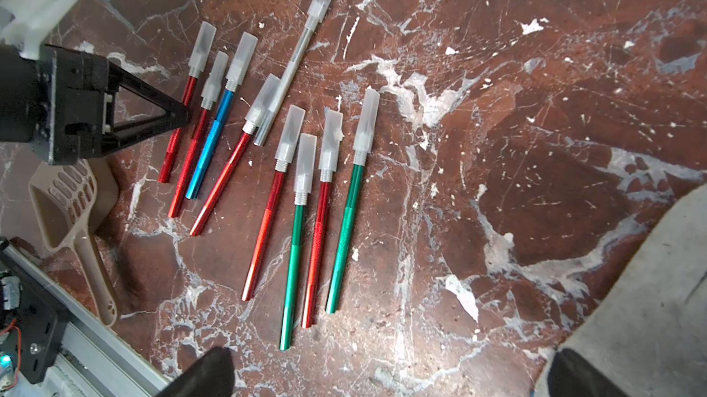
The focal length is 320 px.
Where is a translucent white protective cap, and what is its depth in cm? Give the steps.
Position in the image: (246, 43)
Edge pixels: (229, 89), (251, 34)
Size in the image = √((251 − 229)² + (89 − 34)²) = 59 px
Actual size ≈ 4.7 cm
Distance from the camera = focal length × actual size / size in the image = 320 × 4.7 / 59 = 25.5 cm
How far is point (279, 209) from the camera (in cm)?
24.8
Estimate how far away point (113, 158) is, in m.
0.334
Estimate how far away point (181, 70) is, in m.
0.314
